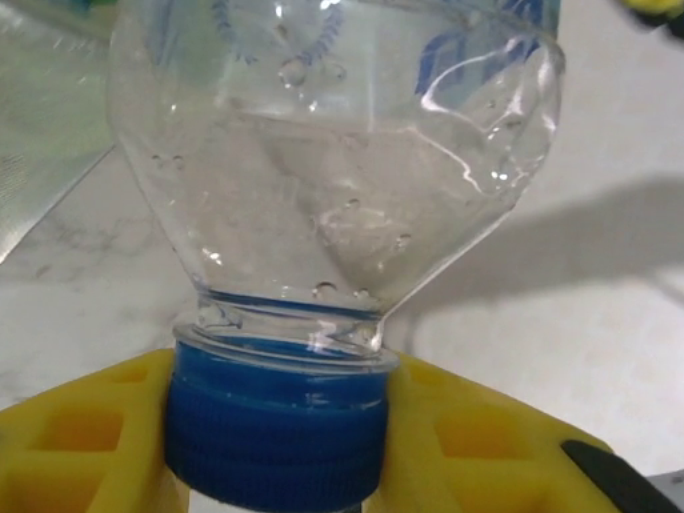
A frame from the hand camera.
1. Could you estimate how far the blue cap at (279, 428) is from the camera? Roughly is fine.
6 centimeters
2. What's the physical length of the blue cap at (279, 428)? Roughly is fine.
3 centimeters
